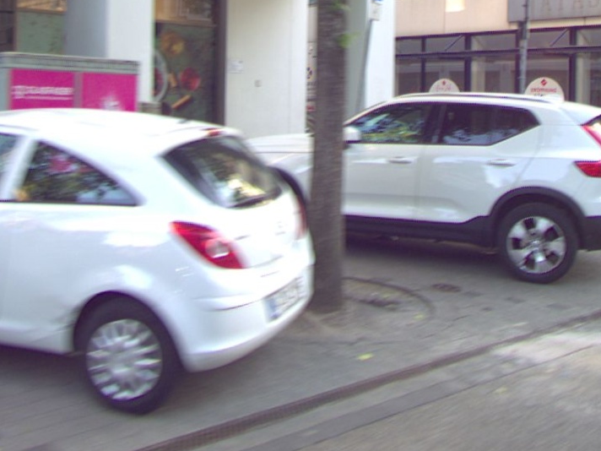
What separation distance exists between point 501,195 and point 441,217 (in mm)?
592

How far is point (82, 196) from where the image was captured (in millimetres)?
4515

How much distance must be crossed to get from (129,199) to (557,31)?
2493cm

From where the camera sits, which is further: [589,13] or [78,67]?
[589,13]

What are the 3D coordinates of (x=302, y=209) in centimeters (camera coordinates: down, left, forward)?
(-10, -1, 565)

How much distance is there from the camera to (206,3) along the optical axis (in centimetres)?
1427

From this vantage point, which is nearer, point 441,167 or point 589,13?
point 441,167

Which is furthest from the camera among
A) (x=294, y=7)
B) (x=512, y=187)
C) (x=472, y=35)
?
(x=472, y=35)

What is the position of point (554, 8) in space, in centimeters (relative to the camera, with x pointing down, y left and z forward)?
(-596, -731, 2359)

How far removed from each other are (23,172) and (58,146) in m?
0.25

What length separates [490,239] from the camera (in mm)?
8012

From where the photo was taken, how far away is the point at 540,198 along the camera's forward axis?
7859mm

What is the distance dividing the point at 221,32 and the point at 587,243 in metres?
8.22

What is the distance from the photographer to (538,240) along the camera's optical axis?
7.71 metres

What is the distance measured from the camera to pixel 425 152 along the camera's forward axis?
803cm

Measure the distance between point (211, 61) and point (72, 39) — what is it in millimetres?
4893

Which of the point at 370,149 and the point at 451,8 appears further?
the point at 451,8

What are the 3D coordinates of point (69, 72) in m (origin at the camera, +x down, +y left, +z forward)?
(-1.40, 2.20, 7.80)

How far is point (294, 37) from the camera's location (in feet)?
49.3

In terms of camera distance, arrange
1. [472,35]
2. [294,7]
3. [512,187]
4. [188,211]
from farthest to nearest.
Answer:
[472,35] > [294,7] > [512,187] > [188,211]

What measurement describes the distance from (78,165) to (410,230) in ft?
13.7

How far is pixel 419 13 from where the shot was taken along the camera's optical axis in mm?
27470

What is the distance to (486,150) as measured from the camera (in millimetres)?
7837
